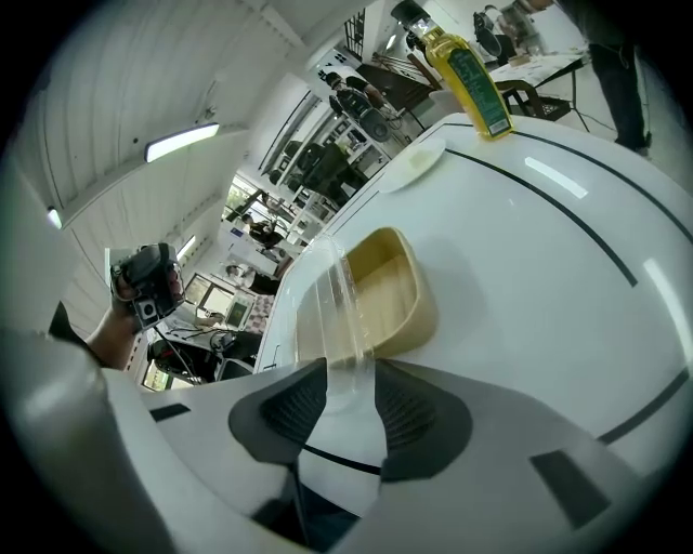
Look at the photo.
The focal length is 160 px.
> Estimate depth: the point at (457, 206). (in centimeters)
15.1 cm.
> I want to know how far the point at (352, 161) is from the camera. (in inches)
109.0 in.
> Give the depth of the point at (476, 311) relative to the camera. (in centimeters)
9.5 cm.
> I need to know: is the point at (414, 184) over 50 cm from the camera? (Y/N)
N.
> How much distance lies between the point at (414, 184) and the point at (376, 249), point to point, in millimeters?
155 mm.
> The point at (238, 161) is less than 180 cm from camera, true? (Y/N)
N.
